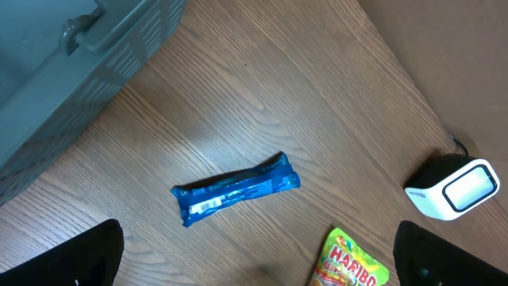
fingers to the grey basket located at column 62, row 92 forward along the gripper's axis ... 9.0 cm
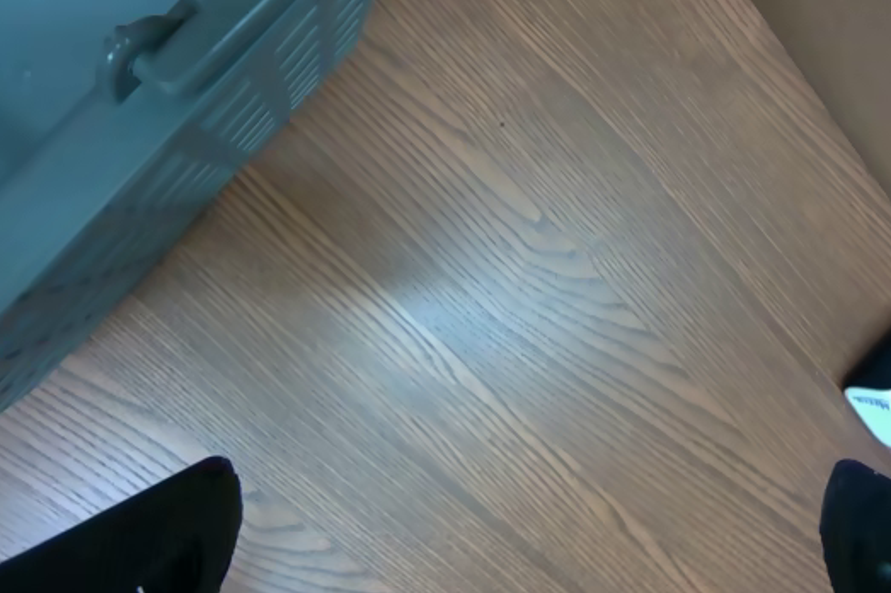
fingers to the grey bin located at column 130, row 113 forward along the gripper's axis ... 4.5 cm
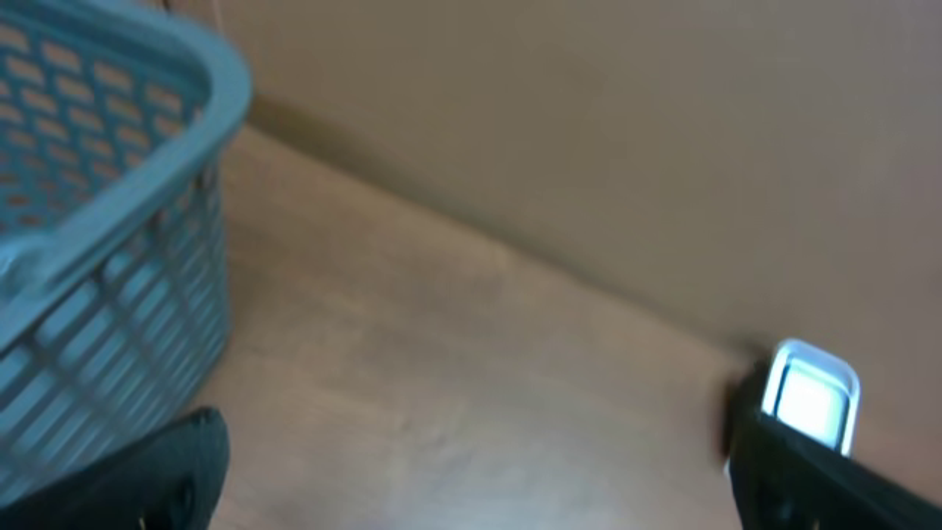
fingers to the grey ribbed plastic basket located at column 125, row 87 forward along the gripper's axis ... 24.6 cm
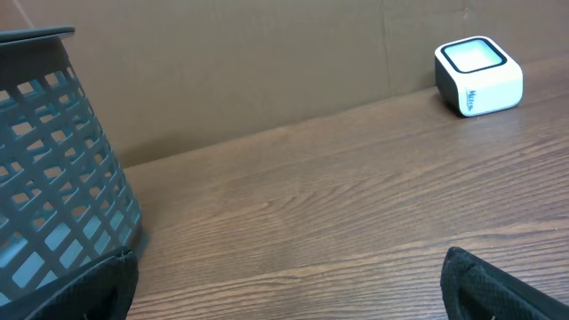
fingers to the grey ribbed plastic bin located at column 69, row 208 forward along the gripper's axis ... 15.0 cm
